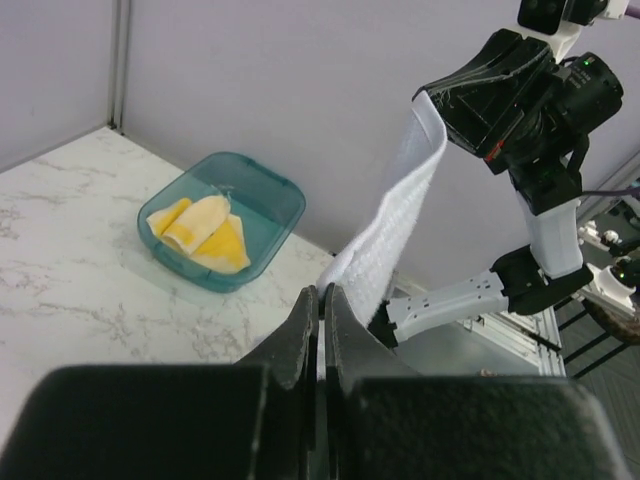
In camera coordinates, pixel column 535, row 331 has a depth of 107 cm.
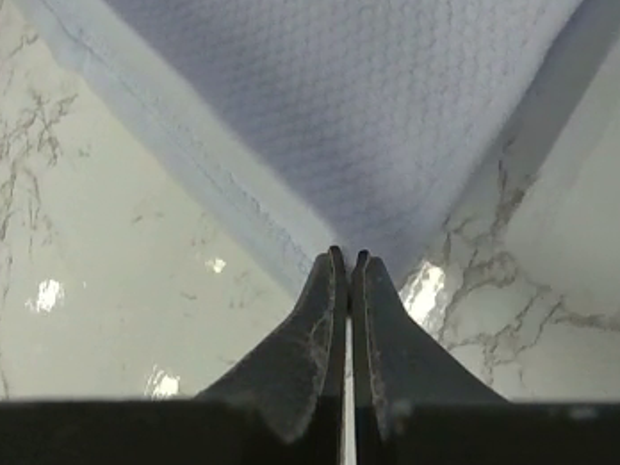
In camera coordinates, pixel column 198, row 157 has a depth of 22 cm.
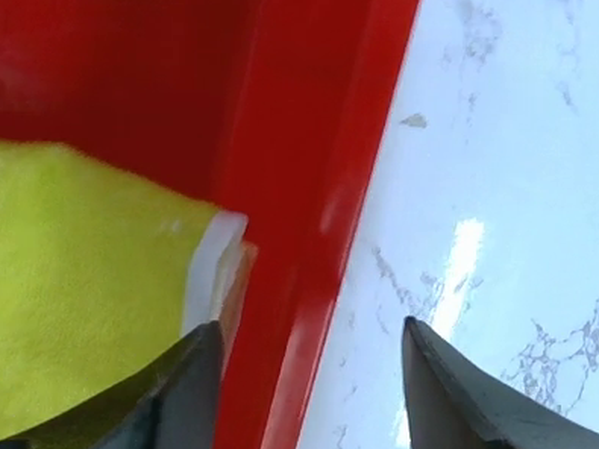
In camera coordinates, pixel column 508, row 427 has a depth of 8 cm.
